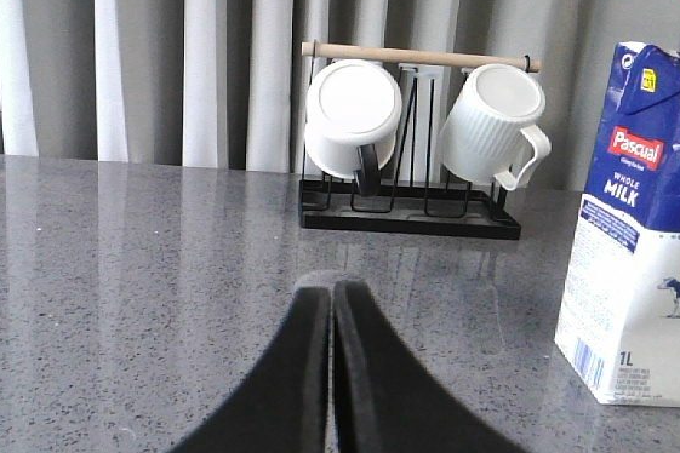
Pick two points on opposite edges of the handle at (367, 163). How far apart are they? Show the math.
Actual span ≈ 4.8 cm
Edges: (367, 144), (367, 196)
Span in pixels = 196 - 144 = 52 px
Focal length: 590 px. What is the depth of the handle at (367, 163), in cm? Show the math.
Depth = focal length · actual span / span in pixels = 590 · 4.8 / 52 = 54.5 cm
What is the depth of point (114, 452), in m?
0.278
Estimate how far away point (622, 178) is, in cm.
34.1
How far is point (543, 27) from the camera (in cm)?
73.9
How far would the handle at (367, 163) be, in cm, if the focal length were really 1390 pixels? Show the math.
Depth = focal length · actual span / span in pixels = 1390 · 4.8 / 52 = 128.3 cm
